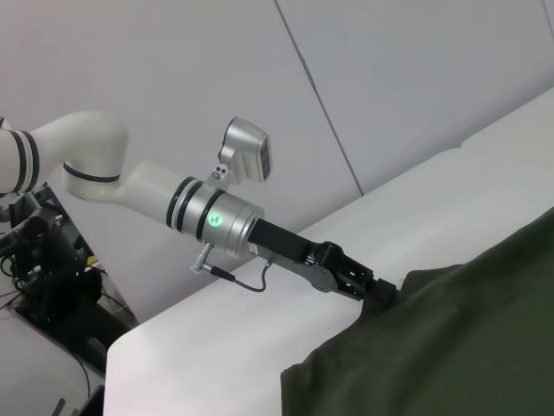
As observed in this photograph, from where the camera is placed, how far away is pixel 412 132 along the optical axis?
874 millimetres

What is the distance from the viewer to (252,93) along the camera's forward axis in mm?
788

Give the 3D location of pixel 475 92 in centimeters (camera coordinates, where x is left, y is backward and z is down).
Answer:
(-30.6, -88.1, -17.8)

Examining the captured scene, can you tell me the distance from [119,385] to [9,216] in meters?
1.290

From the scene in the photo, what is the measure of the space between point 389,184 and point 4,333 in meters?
1.185

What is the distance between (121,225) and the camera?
0.799 meters

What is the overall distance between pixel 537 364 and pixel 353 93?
51.0 cm

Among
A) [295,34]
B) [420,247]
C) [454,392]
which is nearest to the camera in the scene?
[454,392]

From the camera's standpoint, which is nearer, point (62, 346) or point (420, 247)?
point (420, 247)

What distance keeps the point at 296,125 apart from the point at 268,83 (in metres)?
0.074

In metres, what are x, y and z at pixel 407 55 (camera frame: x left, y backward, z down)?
(-0.191, -0.834, -0.224)

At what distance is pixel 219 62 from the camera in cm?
76.2

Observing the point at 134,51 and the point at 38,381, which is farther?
the point at 38,381

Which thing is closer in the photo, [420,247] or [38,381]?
[420,247]

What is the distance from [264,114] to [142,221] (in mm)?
229

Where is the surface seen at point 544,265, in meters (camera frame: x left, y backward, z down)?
(-0.232, -0.495, 0.050)

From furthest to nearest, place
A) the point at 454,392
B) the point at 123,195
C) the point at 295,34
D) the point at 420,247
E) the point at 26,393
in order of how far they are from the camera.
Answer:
the point at 26,393 > the point at 295,34 > the point at 420,247 > the point at 123,195 > the point at 454,392

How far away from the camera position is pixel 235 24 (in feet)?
2.469

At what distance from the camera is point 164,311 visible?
854mm

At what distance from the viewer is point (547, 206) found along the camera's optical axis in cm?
59.8

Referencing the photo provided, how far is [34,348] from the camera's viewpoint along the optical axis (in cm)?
156.6

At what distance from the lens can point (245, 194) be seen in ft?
2.734

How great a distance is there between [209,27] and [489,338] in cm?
51.4
